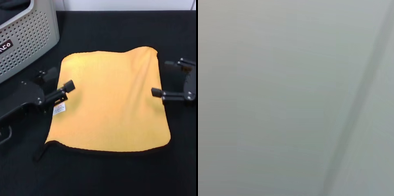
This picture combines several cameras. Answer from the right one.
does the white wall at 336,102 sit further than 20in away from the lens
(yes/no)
Yes

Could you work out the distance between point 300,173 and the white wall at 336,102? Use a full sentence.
The actual distance between point 300,173 and the white wall at 336,102 is close to 4.0in.

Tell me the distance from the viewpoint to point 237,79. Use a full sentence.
The camera sees point 237,79 at a depth of 20.2in.

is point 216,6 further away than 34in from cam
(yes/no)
No

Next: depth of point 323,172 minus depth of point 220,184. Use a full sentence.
Relative to the camera, point 323,172 is deeper than point 220,184 by 3.5in.

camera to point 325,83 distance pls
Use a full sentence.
The depth at point 325,83 is 23.2in.

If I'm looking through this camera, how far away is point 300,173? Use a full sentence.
Point 300,173 has a depth from the camera of 23.0in.

